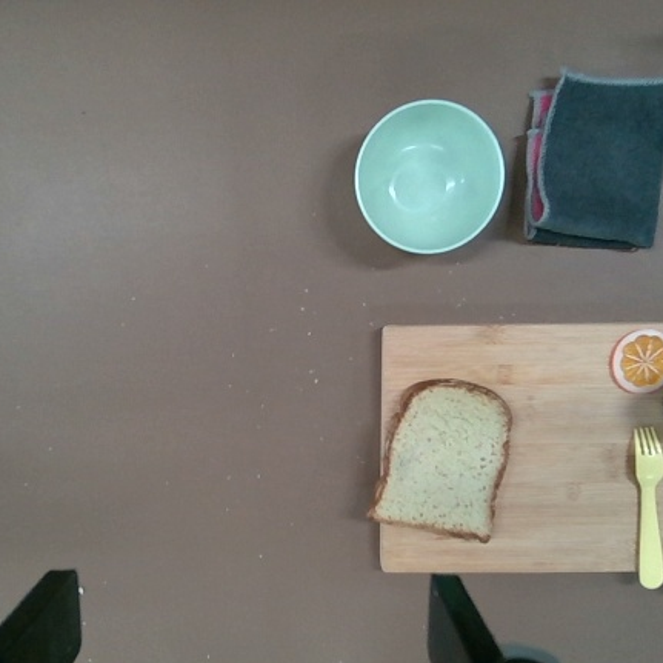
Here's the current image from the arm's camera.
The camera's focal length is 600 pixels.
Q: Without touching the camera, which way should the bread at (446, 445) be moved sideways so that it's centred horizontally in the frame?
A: left
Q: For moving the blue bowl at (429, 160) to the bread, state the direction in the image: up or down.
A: down
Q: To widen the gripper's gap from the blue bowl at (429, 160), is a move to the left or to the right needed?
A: left
